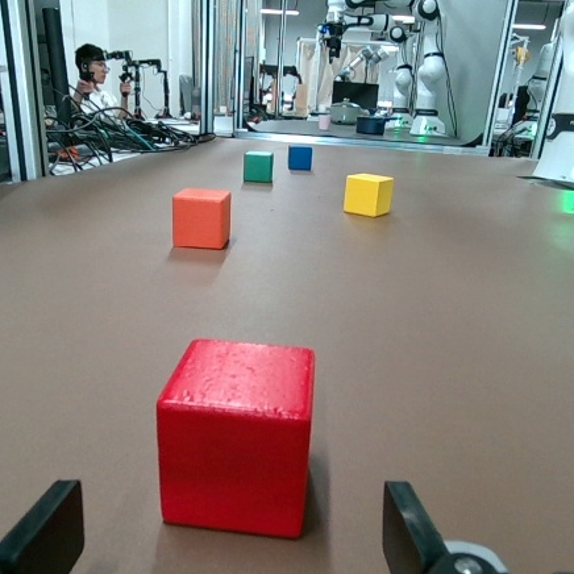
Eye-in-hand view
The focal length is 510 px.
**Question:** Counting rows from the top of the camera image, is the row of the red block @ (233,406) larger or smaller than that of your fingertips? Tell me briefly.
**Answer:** The row number is smaller for the red block @ (233,406).

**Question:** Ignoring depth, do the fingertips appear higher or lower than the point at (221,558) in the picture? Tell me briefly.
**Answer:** The fingertips are higher in the picture.

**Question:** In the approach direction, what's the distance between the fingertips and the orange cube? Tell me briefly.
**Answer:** 33.3 centimetres ahead.

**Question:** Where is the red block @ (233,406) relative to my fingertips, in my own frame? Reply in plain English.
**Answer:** Roughly 0.0 centimetres to the left, 2.8 centimetres up and 0.1 centimetres forward.

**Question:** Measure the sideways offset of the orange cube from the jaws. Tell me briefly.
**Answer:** 5.4 centimetres to the left, roughly.

